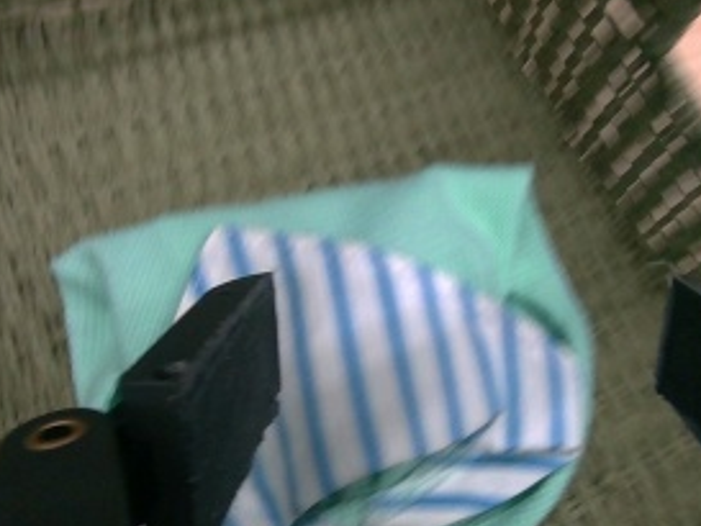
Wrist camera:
the spot at (42, 245) distance from viewpoint = 22 cm.
the spot at (96, 273) z-depth = 21 cm.
depth order the spot at (522, 509) vs the spot at (545, 116) - farther = The spot at (545, 116).
distance camera to the spot at (630, 288) = 21 cm.
the spot at (507, 127) depth (from camera) = 24 cm.
